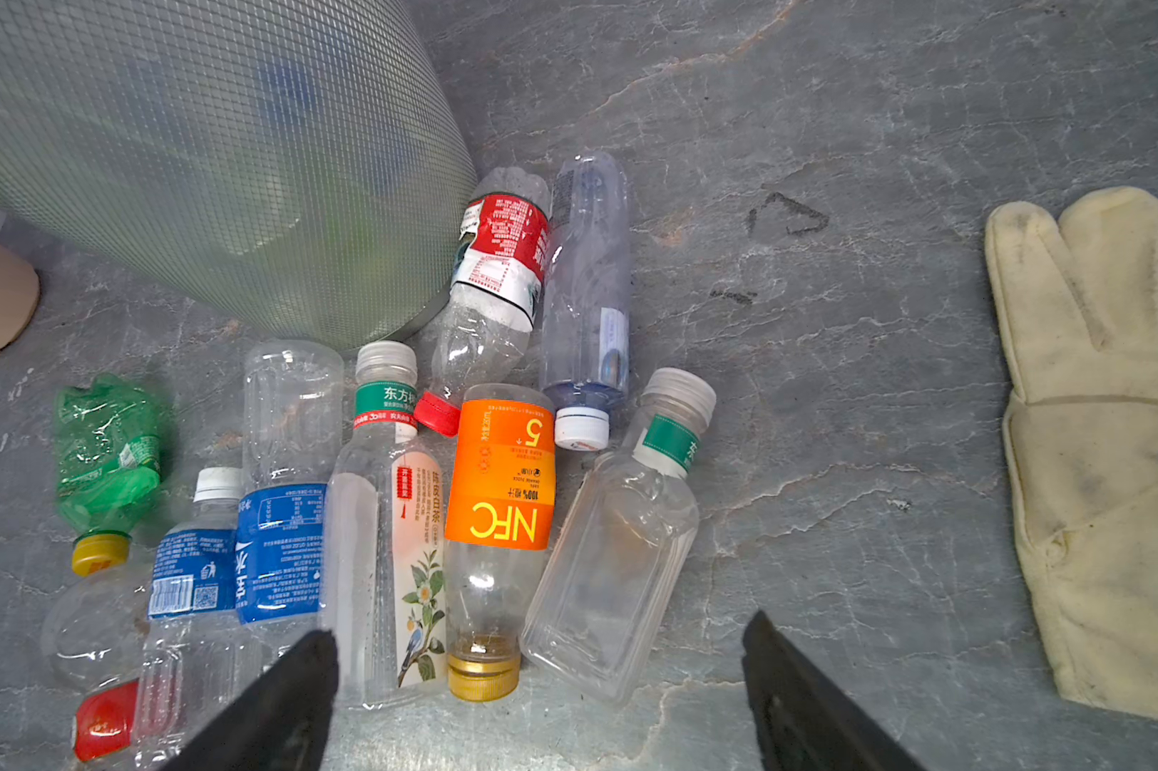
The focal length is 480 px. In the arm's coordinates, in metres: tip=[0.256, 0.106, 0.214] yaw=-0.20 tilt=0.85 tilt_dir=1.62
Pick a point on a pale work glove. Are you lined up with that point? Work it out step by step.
Pale work glove: at (1109, 431)
Where the gripper would land if it went straight down: (620, 606)
Offset right in the picture ~ 0.233 m
Offset up in the picture ~ 0.073 m
Picture right, in the arm's axes = (cos(yaw), sin(yaw)) = (cos(-0.20), sin(-0.20)) = (0.980, -0.199)
Picture up, in the arm's axes = (-sin(yaw), cos(yaw)) = (0.199, 0.980)
Move = offset right * picture right + offset up * picture up = 0.233 * (0.980, -0.199) + 0.073 * (0.199, 0.980) = (0.243, 0.025) m
New position = tip + move = (0.256, 0.106) + (0.243, 0.025) = (0.499, 0.131) m
Length of the move = sqrt(0.243**2 + 0.025**2) = 0.244 m
Lined up (within 0.02 m)? 0.244 >= 0.02, so no
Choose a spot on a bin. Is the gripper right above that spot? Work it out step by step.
Bin: at (205, 157)
Where the gripper would land if it went straight down: (620, 606)
Offset right in the picture ~ -0.149 m
Offset up in the picture ~ 0.169 m
Picture right, in the arm's axes = (cos(yaw), sin(yaw)) = (cos(-0.20), sin(-0.20)) = (0.980, -0.199)
Picture up, in the arm's axes = (-sin(yaw), cos(yaw)) = (0.199, 0.980)
Move = offset right * picture right + offset up * picture up = -0.149 * (0.980, -0.199) + 0.169 * (0.199, 0.980) = (-0.112, 0.195) m
New position = tip + move = (0.256, 0.106) + (-0.112, 0.195) = (0.144, 0.301) m
Length of the move = sqrt((-0.112)**2 + 0.195**2) = 0.225 m
Lined up (within 0.02 m)? 0.225 >= 0.02, so no
